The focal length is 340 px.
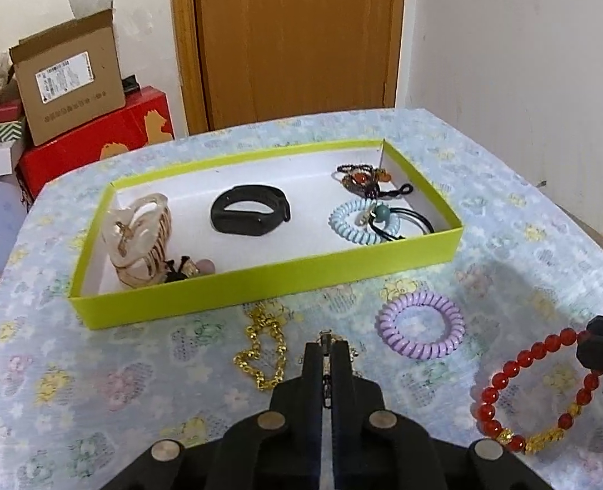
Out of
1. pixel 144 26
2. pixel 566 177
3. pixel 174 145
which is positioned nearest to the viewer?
pixel 174 145

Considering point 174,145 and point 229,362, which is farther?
point 174,145

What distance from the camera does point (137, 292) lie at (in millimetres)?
189

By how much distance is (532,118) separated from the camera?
0.969 metres

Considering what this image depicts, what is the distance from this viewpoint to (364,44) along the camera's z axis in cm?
113.8

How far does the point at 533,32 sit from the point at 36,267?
1.391 m

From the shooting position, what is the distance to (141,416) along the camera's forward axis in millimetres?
159

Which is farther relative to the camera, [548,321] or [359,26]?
[359,26]

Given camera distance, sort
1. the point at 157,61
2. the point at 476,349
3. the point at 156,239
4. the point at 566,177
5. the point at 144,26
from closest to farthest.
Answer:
1. the point at 476,349
2. the point at 156,239
3. the point at 144,26
4. the point at 157,61
5. the point at 566,177

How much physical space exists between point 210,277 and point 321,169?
182 mm

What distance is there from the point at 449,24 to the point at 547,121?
1.787ft

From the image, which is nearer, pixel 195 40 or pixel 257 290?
pixel 257 290

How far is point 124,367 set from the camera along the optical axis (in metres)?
0.183

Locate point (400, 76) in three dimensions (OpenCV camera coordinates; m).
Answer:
(0.428, -0.755, 1.344)

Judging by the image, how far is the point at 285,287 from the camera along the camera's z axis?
0.218 metres

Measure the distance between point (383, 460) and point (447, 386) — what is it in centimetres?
12.4

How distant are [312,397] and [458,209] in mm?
264

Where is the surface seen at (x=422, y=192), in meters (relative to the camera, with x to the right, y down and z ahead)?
(0.102, -0.046, 0.276)

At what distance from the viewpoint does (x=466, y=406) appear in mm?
157

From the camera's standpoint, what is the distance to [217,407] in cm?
16.6

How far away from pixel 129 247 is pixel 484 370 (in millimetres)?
244

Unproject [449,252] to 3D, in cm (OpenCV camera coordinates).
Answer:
(10.9, 0.5, 23.5)

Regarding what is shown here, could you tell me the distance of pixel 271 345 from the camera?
196 mm
